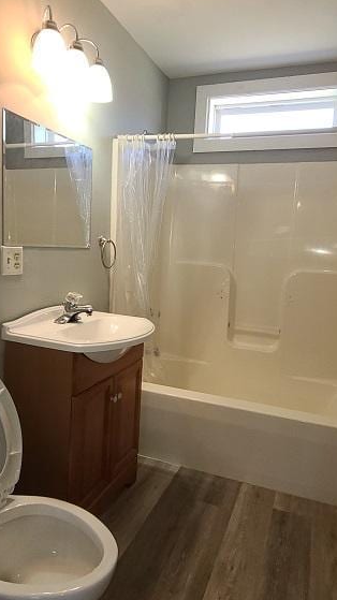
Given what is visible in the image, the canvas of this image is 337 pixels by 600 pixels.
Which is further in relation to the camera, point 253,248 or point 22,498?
point 253,248

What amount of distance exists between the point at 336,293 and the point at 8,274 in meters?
1.95

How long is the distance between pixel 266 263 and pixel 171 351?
3.07 ft

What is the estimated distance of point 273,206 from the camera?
257 cm

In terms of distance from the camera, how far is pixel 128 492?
6.36 feet

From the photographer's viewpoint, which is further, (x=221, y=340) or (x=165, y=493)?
(x=221, y=340)

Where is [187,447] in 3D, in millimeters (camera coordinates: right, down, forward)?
(103, 797, 2102)

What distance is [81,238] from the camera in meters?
2.03

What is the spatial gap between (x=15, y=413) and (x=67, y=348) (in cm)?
28

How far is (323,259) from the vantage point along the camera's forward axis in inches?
97.8

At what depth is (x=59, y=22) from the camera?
1.72m

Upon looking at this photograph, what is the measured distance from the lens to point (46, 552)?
1.20 metres

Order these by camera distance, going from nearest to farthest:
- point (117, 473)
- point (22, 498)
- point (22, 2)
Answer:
point (22, 498)
point (22, 2)
point (117, 473)

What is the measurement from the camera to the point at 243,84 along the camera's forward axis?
2.66m

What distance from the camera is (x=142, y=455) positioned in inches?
87.8

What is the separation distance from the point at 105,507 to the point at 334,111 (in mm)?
2734

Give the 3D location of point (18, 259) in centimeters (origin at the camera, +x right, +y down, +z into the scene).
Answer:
(-62, -17, 161)

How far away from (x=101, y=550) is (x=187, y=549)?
67cm

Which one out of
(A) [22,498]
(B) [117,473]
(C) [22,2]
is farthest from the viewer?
(B) [117,473]

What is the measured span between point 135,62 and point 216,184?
911 mm

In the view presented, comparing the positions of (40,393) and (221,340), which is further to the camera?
(221,340)

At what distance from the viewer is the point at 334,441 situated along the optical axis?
1826 millimetres

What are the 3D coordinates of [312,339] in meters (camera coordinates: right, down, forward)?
(0.96, 0.26, 2.53)
